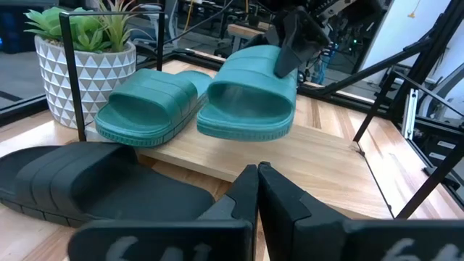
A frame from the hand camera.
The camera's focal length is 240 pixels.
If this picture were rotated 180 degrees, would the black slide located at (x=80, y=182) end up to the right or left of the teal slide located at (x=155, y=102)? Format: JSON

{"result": "right"}

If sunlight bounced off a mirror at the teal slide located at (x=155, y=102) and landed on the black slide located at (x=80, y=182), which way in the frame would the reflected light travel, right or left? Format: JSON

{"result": "left"}

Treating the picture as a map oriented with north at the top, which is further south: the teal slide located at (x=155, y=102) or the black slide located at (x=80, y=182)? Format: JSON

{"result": "the black slide"}

